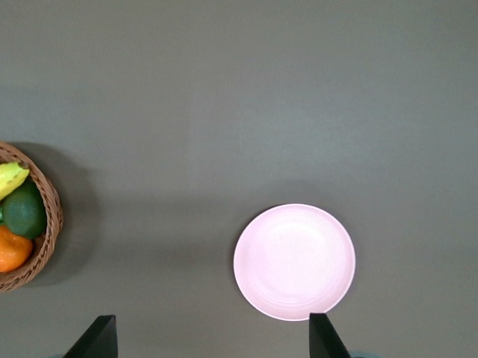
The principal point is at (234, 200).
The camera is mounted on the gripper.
**Question:** x, y, z in millimetres of the banana relative to the camera (x right, y up, z backward)?
**Answer:** (-323, 32, -456)

